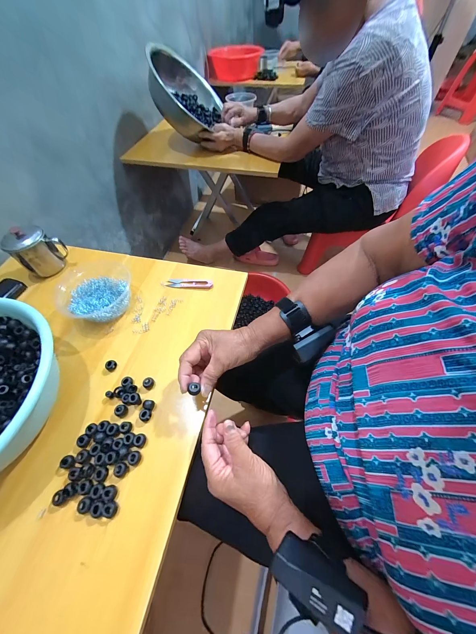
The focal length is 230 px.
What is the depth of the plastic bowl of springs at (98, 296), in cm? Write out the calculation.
Endpoints: (57, 293), (131, 293)
True size ≈ 14.8 cm
Apparent size = 131 - 57 = 74 px
Depth = focal length × true size / apparent size = 230 × 14.8 / 74 = 46.0 cm
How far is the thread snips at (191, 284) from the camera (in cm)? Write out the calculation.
Endpoints: (163, 283), (213, 285)
True size ≈ 10.8 cm
Apparent size = √((213 - 163)² + (285 - 283)²) = 50 px
Depth = focal length × true size / apparent size = 230 × 10.8 / 50 = 49.7 cm
